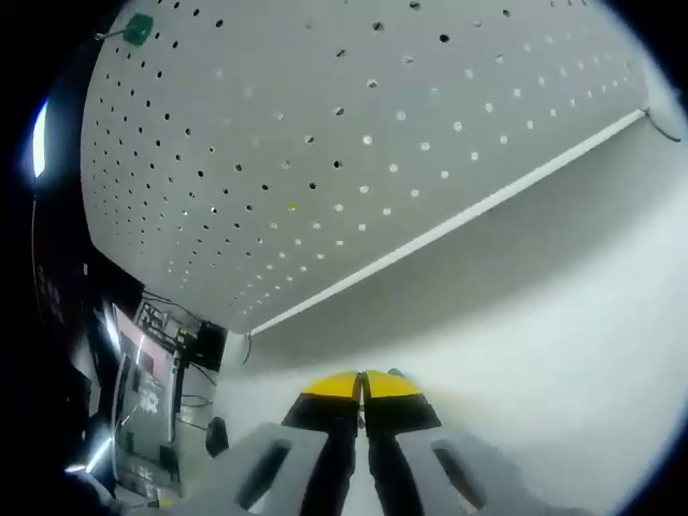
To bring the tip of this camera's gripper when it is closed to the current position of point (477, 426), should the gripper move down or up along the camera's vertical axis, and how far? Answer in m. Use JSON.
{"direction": "down", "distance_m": 0.038}

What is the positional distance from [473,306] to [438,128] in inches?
4.64

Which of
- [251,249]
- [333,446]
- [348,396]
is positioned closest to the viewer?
[333,446]

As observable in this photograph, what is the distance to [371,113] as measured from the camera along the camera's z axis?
0.369 ft

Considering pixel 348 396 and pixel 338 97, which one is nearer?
pixel 348 396

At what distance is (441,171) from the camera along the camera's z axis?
0.142 metres

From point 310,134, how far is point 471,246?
13.9 cm

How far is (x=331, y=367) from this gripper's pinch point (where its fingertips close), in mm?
92

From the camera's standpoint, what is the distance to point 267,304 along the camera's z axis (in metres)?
0.281

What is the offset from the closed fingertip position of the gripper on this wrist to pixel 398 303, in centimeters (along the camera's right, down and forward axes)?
(2.1, -2.3, 5.7)

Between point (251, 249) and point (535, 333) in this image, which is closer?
point (535, 333)

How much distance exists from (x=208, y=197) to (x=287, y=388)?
0.218 m

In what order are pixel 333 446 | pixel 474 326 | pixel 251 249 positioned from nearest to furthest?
pixel 333 446, pixel 474 326, pixel 251 249

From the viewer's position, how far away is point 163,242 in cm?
18.7

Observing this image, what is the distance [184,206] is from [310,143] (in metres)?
0.131

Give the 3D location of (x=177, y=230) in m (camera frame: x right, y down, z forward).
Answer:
(-0.184, -0.034, 0.176)

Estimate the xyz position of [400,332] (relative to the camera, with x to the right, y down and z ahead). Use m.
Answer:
(0.032, 0.053, 0.169)

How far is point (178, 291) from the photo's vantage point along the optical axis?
26.8 centimetres

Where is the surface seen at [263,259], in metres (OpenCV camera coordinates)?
(-0.094, -0.005, 0.211)

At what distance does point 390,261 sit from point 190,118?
209 millimetres

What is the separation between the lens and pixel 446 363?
5.13 inches

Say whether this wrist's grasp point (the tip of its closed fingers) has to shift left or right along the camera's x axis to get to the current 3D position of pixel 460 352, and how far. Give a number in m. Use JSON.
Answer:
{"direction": "right", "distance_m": 0.054}

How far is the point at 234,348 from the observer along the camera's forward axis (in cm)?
41.3

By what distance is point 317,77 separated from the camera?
94 millimetres

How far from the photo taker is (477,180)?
0.145m

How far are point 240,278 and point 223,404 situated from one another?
32.3cm

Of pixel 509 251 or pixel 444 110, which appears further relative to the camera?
pixel 509 251
